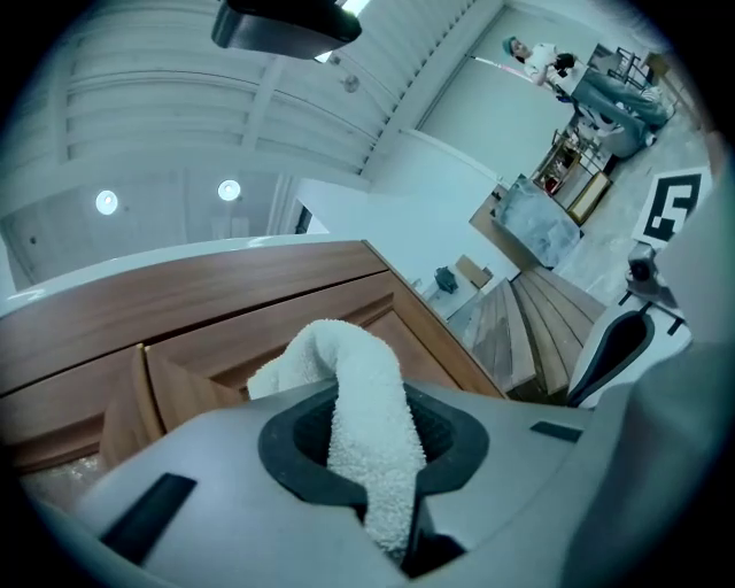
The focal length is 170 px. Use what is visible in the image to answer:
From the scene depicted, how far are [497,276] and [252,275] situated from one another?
268.6cm

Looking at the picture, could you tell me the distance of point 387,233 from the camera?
2.979 meters

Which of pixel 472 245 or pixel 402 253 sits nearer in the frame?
pixel 472 245

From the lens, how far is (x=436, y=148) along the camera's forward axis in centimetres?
201.8

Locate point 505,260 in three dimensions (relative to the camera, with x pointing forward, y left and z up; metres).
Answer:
(1.899, -1.853, 0.441)

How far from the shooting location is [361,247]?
0.270m

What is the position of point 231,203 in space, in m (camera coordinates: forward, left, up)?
(3.853, 3.768, 2.534)

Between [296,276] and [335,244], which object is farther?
[335,244]

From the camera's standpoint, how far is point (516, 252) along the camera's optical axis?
1.782 m

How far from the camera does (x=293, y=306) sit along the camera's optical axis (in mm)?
146

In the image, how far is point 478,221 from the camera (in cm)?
200.3

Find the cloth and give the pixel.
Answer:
(361, 402)

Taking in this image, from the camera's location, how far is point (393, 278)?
0.252m

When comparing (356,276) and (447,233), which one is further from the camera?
(447,233)

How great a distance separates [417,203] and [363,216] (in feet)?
3.679

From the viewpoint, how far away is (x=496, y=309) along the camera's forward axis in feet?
4.143

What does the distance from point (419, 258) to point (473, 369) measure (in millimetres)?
2715

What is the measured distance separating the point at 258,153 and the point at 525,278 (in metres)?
3.197

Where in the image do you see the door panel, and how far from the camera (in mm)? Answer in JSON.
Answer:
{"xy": [229, 334], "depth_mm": 104}
